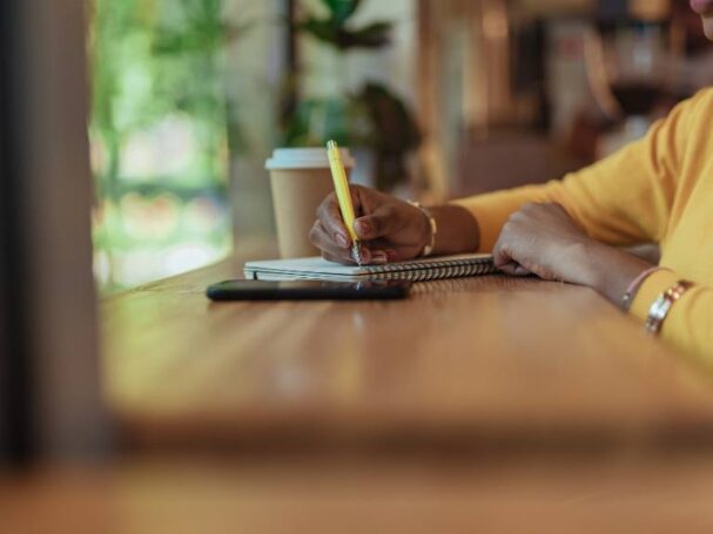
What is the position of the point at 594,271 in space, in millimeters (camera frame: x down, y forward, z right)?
(5, 904, 231)

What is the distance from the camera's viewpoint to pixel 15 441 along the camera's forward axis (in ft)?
1.04

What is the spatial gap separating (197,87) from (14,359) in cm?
231

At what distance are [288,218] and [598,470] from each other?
899 millimetres

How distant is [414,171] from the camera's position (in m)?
2.93

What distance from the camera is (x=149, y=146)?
2609mm

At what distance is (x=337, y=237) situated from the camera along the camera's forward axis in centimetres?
97

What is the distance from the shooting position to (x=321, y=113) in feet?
7.40

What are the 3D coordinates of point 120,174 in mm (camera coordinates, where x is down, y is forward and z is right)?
(-235, 2359, -597)

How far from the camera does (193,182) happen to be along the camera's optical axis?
281 cm

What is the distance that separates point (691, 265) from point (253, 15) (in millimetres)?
1891

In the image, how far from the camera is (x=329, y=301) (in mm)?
735

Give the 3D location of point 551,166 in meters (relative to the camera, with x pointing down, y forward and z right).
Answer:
(-0.30, 2.79, 0.58)

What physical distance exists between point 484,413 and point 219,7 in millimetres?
2244

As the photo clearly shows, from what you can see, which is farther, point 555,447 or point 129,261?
point 129,261

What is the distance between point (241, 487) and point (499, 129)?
4.30 metres

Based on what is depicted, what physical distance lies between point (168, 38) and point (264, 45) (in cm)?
42

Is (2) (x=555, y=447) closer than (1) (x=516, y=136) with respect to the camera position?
Yes

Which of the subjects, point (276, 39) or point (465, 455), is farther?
point (276, 39)

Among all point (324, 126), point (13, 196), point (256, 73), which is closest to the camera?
point (13, 196)

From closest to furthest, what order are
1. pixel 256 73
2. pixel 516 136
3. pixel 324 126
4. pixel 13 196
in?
1. pixel 13 196
2. pixel 324 126
3. pixel 256 73
4. pixel 516 136

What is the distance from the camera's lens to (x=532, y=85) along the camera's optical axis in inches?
194

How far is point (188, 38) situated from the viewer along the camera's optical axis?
96.4 inches
